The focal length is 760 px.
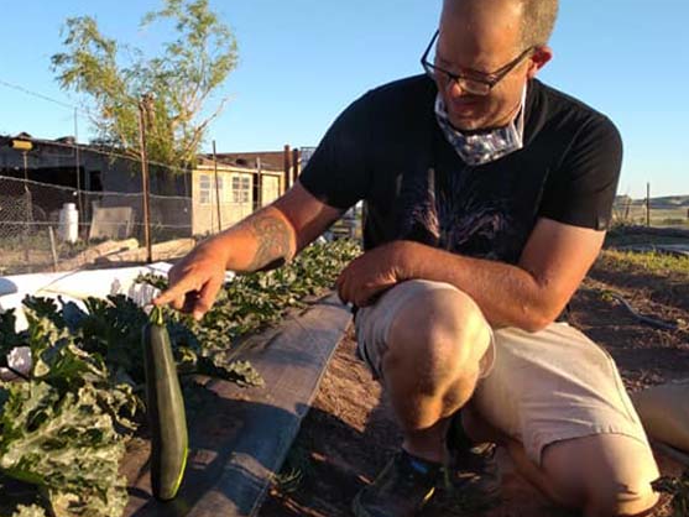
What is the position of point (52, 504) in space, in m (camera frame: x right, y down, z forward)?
(-0.72, 0.61, 1.77)

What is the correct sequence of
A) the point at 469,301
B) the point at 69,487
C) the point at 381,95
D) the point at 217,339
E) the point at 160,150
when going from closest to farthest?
the point at 69,487, the point at 469,301, the point at 381,95, the point at 217,339, the point at 160,150

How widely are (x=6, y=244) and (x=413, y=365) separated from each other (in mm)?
18314

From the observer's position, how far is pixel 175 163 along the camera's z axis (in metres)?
29.5

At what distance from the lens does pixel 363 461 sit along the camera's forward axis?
10.9 feet

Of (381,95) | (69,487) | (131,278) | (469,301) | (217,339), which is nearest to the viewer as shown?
(69,487)

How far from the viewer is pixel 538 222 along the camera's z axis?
9.24ft

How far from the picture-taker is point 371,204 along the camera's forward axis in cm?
302

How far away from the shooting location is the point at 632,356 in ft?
22.0

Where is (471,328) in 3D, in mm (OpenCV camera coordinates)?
(399, 225, 2484)

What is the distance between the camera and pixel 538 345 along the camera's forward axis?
111 inches

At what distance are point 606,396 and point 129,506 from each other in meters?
1.61

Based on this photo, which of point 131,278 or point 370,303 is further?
point 131,278

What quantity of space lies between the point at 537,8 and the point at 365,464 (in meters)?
1.92

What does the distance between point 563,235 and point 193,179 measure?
83.1 ft

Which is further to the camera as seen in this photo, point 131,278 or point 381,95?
point 131,278

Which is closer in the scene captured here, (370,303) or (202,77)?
(370,303)

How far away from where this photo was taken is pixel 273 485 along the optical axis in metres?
2.53

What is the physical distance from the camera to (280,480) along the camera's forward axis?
2.56 meters

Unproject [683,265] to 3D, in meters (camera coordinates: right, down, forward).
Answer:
(6.21, 0.16, 15.09)

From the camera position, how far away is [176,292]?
2136 millimetres

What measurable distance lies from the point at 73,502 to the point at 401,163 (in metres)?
1.69

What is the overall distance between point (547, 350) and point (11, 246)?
58.0 feet
